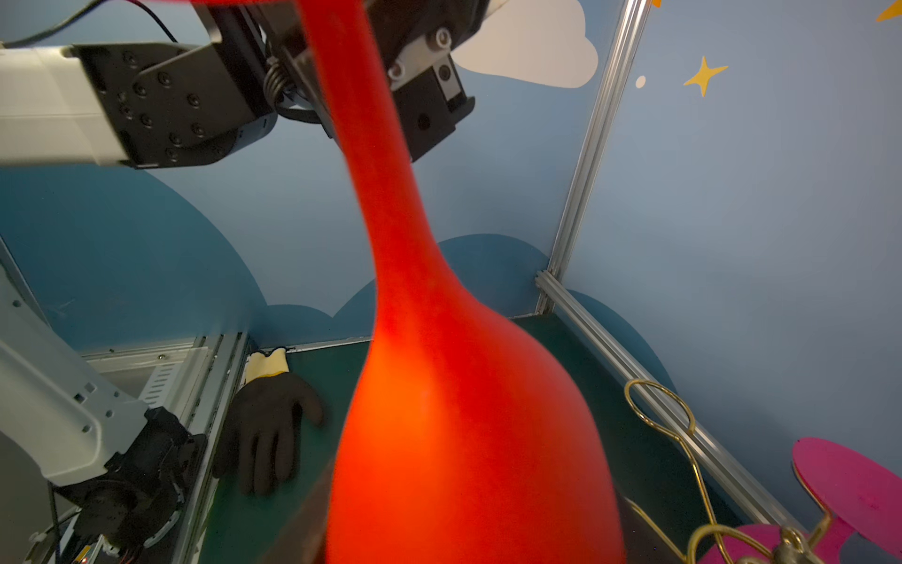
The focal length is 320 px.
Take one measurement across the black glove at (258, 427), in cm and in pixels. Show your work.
Physical size ≈ 12.1 cm
Edges: (228, 410), (295, 448)
Size in pixels = √((295 − 228)² + (448 − 410)²) = 77 px
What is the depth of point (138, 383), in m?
0.539
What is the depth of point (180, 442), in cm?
36.7
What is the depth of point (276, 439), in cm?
47.2
